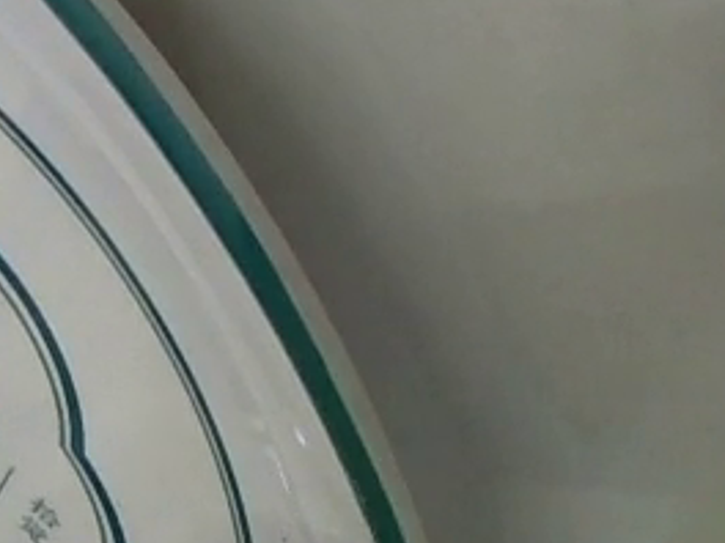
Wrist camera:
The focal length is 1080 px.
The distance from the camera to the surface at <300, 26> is 9 cm.
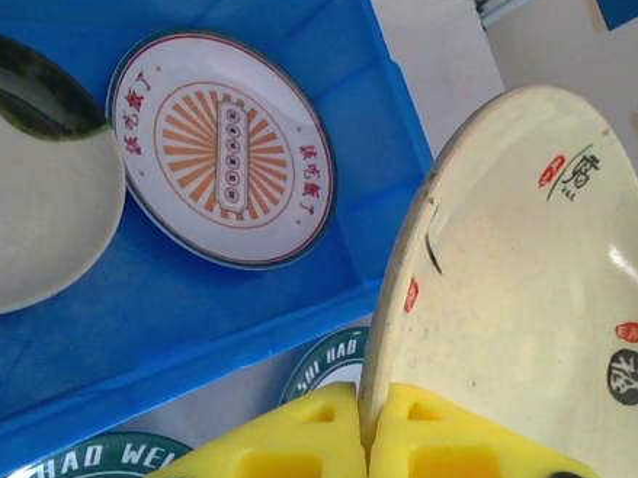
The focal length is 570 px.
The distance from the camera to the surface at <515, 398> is 15 cm.
